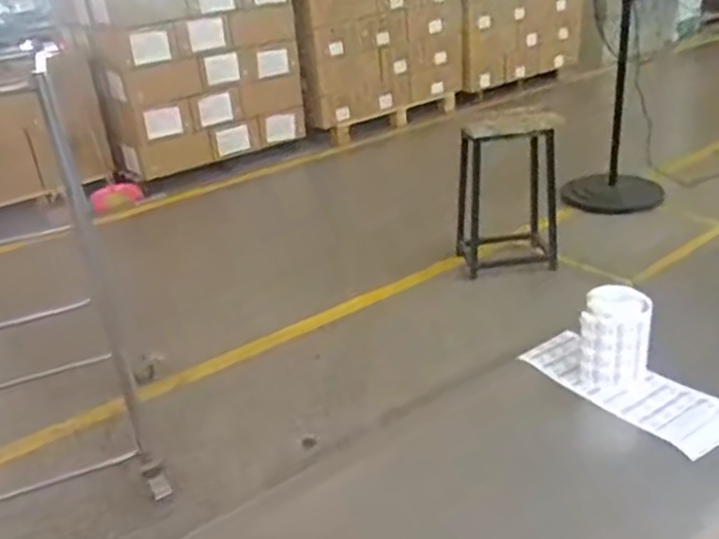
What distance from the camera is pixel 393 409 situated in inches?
88.99

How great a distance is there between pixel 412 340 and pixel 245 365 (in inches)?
22.72

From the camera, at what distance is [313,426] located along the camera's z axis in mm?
2193

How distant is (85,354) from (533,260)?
5.568ft

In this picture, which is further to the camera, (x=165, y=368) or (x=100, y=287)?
(x=165, y=368)

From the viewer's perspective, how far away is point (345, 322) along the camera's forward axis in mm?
2299

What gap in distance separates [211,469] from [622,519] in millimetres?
1461

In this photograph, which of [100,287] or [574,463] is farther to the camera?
[100,287]

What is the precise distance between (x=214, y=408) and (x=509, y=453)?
4.560ft

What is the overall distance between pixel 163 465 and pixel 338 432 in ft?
2.056

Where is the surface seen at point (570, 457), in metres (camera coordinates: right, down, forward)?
(0.272, 0.244, 0.888)

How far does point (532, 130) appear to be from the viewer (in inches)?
94.99

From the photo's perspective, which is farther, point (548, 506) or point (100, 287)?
point (100, 287)

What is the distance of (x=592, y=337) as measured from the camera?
81.4 centimetres

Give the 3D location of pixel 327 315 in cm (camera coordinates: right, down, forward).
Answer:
(-11.4, 16.2, 240.4)

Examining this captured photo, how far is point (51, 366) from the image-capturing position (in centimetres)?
204.9

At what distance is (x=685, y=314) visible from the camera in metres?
1.385

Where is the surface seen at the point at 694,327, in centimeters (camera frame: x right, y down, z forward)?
(66.6, 11.5, 137.4)

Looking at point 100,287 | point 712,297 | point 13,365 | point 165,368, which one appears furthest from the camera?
point 165,368

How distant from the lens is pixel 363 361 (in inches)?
90.07

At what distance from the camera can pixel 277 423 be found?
2.177 meters

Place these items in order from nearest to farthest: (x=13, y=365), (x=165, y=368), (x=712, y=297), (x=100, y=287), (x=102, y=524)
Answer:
(x=712, y=297) → (x=102, y=524) → (x=13, y=365) → (x=100, y=287) → (x=165, y=368)

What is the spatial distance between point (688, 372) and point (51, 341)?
1744mm
